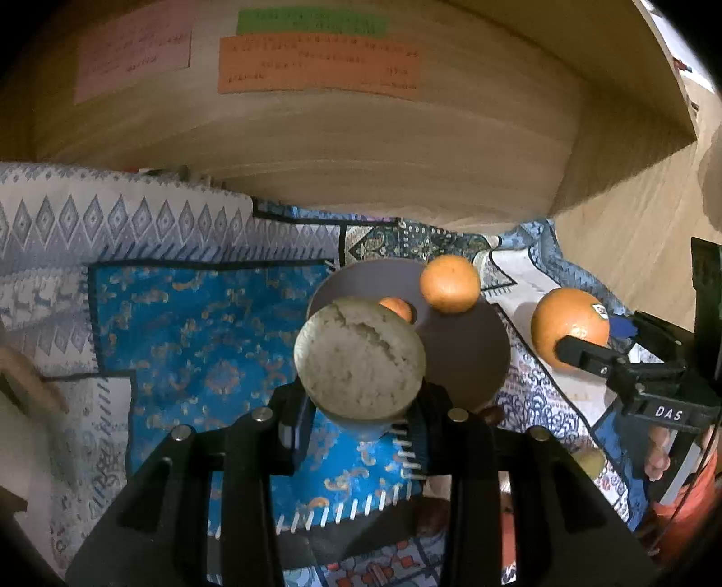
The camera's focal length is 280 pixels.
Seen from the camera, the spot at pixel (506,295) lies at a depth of 0.330 m.
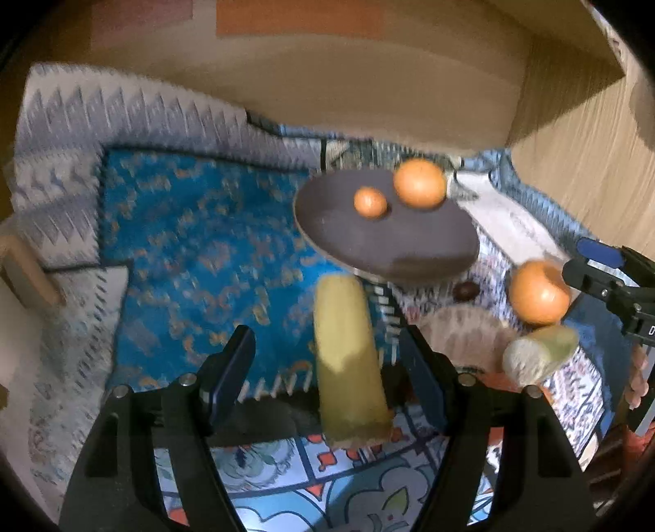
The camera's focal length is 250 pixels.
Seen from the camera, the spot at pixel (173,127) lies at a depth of 0.151 m.
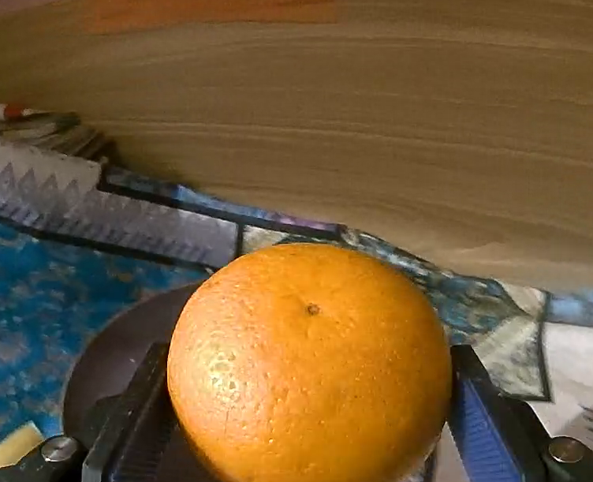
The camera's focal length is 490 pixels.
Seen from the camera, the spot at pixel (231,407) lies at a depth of 0.085 m.
